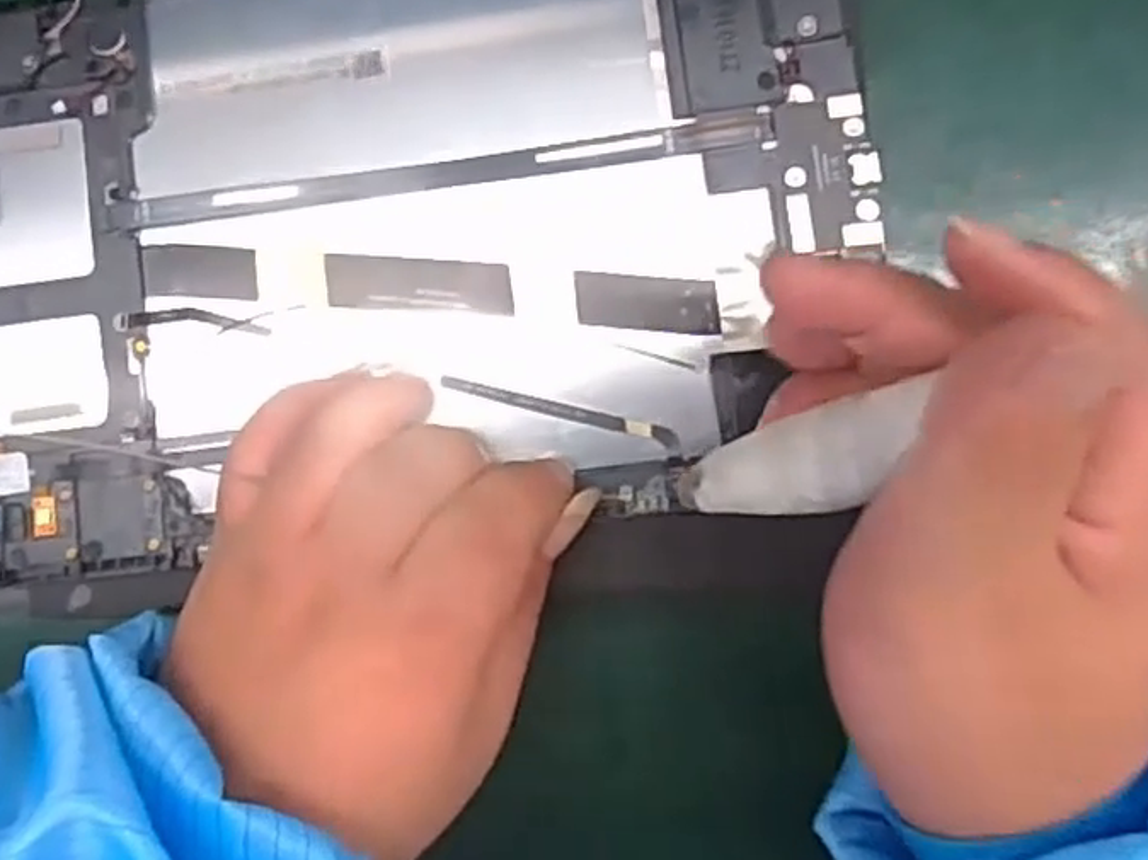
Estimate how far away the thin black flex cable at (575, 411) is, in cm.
25.6
